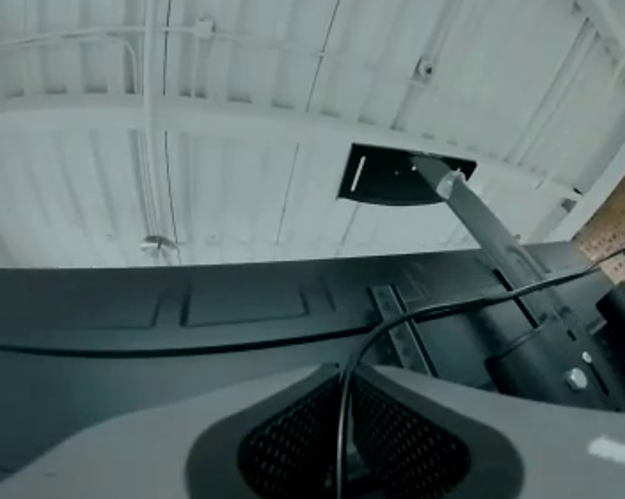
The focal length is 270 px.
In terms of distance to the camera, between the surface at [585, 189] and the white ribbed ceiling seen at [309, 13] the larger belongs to the surface at [585, 189].
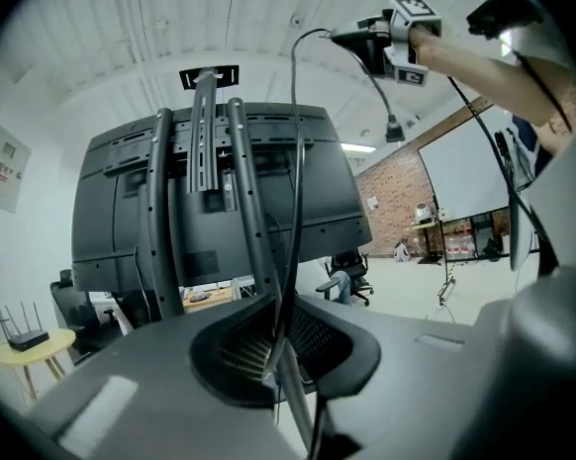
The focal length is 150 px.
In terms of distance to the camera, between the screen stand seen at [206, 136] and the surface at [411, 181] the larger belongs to the surface at [411, 181].
